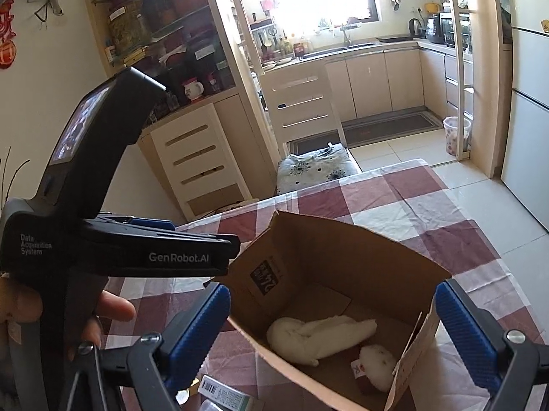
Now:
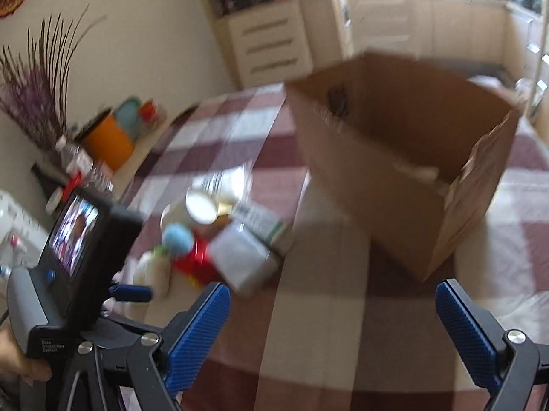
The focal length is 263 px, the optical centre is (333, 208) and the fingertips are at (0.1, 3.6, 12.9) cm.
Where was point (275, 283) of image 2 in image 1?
out of view
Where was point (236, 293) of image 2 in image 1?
out of view
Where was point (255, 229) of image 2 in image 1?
[226, 405]
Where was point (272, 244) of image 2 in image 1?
out of view
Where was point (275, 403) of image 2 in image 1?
out of view
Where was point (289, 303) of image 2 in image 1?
out of view
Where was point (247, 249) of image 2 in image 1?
out of view
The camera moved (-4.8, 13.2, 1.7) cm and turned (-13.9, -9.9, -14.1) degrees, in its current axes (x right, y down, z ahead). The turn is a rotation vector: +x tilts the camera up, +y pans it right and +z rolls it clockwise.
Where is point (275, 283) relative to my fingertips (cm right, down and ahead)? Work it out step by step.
Same point in image 1: out of view, so can't triangulate
Estimated depth ≈ 30.7 cm
Right of the camera ≈ -7.1 cm
Down from the camera ≈ 9.1 cm
Offset = (right, down, depth) − fingertips = (-7.1, 9.1, 30.7) − (0.1, 3.6, 12.9) = (-7.2, 5.5, 17.8) cm
Between the fingers? no
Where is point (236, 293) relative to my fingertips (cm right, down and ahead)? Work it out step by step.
Same point in image 1: out of view, so can't triangulate
Estimated depth ≈ 30.5 cm
Right of the camera ≈ -12.3 cm
Down from the camera ≈ 10.8 cm
Offset = (right, down, depth) − fingertips = (-12.3, 10.8, 30.5) − (0.1, 3.6, 12.9) = (-12.4, 7.2, 17.6) cm
Between the fingers? no
